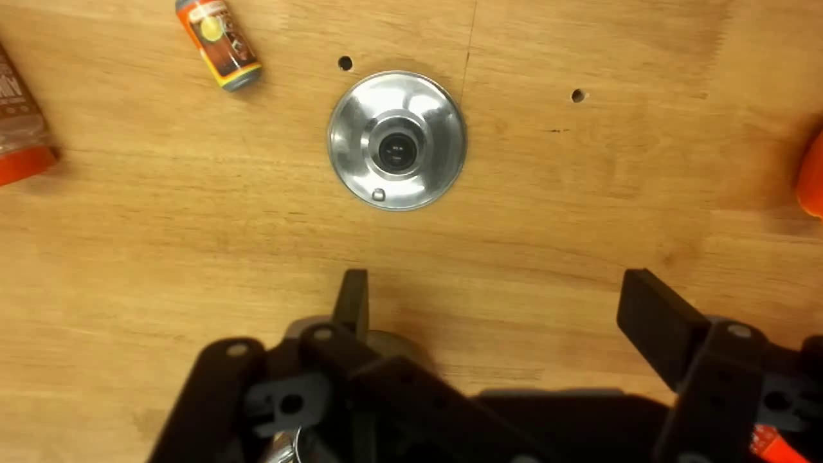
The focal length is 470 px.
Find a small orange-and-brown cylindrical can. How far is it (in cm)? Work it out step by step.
Location: (224, 63)
Opposite edges: (199, 49), (238, 26)
Size in pixels = sqrt((238 - 199)^2 + (49 - 26)^2) = 45 px
Physical size: about 2.7 cm
Depth = focal length * physical size / size in pixels = 470 * 2.7 / 45 = 28.2 cm
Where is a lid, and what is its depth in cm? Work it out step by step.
Location: (395, 126)
Opposite edges: (348, 91), (447, 189)
Size in pixels = sqrt((447 - 348)^2 + (189 - 91)^2) = 139 px
Physical size: about 9.4 cm
Depth = focal length * physical size / size in pixels = 470 * 9.4 / 139 = 31.8 cm
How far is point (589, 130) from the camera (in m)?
0.333
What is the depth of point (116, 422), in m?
0.411
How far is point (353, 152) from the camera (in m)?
0.322
